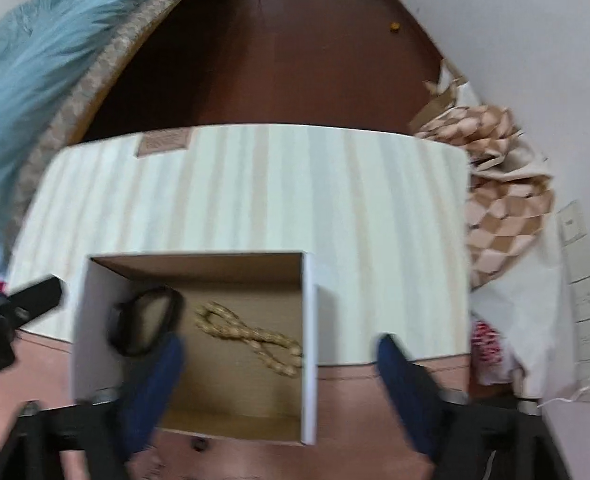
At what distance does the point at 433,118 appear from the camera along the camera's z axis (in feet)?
2.145

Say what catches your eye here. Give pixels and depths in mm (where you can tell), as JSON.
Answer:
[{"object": "box", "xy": [310, 345], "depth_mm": 159}, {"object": "band", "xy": [144, 323]}]

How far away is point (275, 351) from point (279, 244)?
0.307ft

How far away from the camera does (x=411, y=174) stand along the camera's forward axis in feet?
0.938

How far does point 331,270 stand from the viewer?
24.9cm

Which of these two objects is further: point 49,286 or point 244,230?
point 244,230

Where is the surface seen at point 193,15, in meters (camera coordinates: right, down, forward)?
(-0.613, -1.448, 1.366)

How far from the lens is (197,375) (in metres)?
0.216

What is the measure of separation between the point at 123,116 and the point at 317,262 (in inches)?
46.38

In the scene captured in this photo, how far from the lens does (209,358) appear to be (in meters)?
0.221

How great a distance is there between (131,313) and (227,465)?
0.159 m

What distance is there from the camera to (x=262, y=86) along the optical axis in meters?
0.996

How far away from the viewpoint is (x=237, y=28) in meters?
1.222

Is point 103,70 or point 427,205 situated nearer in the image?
point 427,205

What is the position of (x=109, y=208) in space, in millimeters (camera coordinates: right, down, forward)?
(-215, -41, 288)

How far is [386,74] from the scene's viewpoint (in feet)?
3.335

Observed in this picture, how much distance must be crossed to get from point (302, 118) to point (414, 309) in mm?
832

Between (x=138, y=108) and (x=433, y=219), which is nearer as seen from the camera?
(x=433, y=219)
